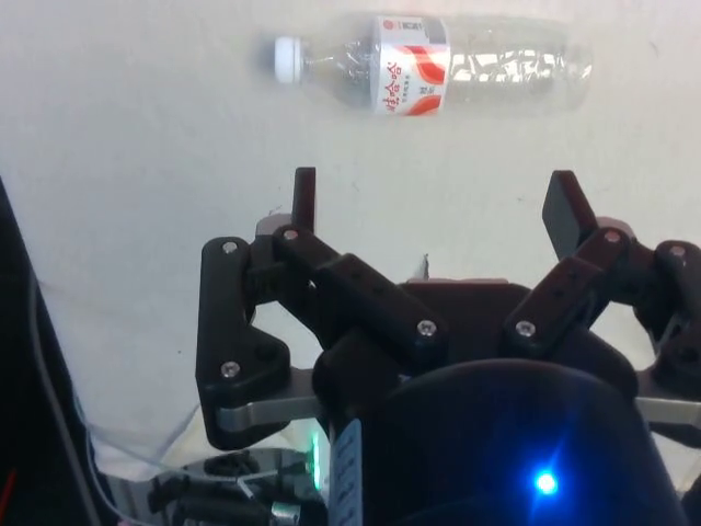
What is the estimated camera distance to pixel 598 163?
0.591 meters

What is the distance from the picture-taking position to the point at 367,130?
1.835 feet

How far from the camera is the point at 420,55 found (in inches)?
18.07

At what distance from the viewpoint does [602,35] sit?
1.692 ft

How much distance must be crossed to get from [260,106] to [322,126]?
0.053 meters

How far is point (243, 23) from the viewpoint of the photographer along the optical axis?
0.497m

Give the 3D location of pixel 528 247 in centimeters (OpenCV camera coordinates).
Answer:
(17.1, -2.7, 64.9)

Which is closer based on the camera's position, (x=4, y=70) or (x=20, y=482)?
(x=4, y=70)

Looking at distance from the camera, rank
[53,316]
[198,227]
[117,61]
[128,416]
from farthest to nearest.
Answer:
[128,416]
[53,316]
[198,227]
[117,61]

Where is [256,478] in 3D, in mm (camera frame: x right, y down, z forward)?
(-121, 257, 845)

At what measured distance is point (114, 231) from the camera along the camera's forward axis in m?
0.614

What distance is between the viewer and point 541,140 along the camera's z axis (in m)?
0.573

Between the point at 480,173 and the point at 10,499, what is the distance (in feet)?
3.077

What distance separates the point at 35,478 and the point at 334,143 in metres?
0.832

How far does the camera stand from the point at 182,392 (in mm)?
764

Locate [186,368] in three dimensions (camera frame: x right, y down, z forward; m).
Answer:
(-0.184, 0.104, 0.739)

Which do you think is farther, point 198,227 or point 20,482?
point 20,482

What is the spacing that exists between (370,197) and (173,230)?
18.5 cm

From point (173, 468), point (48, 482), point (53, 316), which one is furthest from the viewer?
point (48, 482)

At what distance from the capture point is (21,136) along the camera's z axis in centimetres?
54.9

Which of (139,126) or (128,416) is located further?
(128,416)

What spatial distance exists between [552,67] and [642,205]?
21.1 cm

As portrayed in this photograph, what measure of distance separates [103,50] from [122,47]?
0.014m
